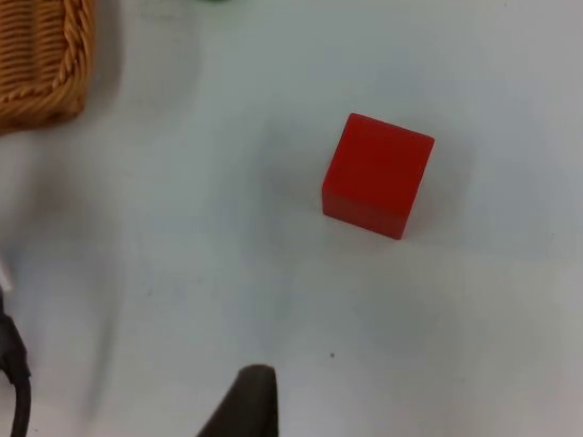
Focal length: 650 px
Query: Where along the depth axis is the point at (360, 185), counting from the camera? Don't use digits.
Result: Thirty-four centimetres.
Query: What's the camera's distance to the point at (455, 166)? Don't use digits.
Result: Thirty-nine centimetres.
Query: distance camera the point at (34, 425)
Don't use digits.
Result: Thirty-six centimetres.
